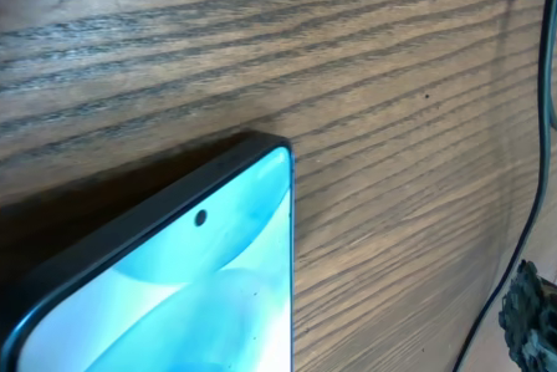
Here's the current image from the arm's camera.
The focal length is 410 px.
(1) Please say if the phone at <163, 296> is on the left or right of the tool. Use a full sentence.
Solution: Measured against the claw, the phone at <163, 296> lies left.
